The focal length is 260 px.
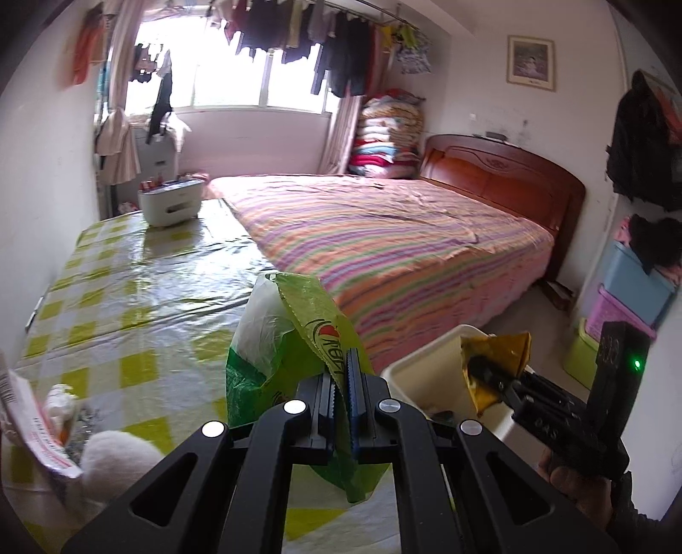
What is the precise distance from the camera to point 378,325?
19.88 inches

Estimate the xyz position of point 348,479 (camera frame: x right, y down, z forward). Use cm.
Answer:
(0.3, 7.9, 8.8)

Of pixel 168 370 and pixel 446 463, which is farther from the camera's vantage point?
pixel 168 370

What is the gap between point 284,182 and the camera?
4.258 feet

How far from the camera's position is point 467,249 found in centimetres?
75.7

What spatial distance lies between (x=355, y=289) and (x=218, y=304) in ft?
0.790

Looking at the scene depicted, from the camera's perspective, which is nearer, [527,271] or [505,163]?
[527,271]

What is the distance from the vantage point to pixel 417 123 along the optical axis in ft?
7.870

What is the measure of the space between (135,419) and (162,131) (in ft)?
6.625

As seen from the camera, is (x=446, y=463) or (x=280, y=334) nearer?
(x=446, y=463)

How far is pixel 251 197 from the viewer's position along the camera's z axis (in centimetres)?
98.7

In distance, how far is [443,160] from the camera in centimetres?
225.0

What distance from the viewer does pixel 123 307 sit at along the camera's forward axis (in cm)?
33.1

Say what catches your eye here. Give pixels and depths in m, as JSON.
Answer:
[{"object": "green bag", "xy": [273, 341], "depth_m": 0.122}, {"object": "checked table", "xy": [149, 277], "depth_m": 0.418}]

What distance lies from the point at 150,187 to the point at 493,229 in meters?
1.458

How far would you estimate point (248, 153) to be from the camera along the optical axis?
2401 millimetres

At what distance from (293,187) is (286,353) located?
47.75 inches

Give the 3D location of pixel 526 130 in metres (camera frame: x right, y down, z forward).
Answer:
(1.598, -1.372, 1.510)
